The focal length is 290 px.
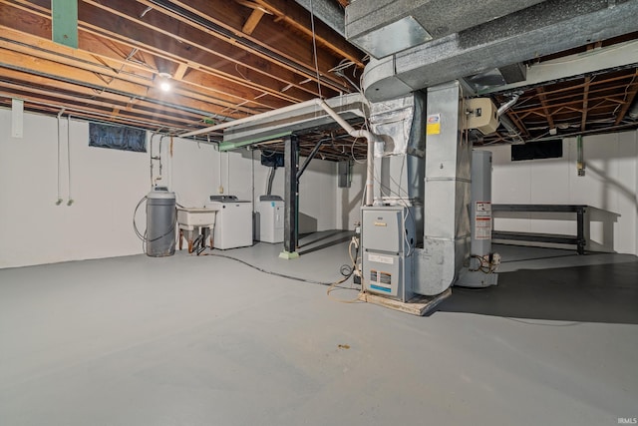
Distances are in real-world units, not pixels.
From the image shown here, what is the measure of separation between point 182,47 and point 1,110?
347cm

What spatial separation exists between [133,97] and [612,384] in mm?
5190

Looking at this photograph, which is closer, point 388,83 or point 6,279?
point 388,83

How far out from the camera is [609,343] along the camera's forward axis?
78.4 inches

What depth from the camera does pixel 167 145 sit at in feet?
18.6

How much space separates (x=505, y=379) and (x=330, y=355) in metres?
1.00

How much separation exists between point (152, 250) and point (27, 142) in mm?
2348

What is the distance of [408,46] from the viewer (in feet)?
6.93

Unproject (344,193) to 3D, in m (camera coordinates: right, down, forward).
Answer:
(0.84, -0.66, 9.49)

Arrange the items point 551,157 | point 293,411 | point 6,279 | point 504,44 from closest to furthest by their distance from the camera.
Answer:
point 293,411 < point 504,44 < point 6,279 < point 551,157

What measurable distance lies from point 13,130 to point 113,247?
2.15 meters

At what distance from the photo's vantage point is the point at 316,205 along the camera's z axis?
888 cm

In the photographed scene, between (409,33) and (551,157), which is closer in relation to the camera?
(409,33)

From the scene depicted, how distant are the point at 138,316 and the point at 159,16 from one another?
2495 mm

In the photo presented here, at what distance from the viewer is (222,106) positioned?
169 inches

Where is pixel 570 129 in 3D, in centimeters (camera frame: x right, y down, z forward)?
(483, -161, 552)

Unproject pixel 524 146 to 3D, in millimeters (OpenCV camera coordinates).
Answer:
(4444, -1442, 6219)

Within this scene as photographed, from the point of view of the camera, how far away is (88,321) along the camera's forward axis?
7.70 ft

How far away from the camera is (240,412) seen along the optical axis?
4.43ft

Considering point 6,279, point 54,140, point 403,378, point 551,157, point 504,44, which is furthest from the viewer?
point 551,157

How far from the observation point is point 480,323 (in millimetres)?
2344

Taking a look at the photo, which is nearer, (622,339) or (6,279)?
(622,339)

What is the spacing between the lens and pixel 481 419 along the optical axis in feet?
4.29
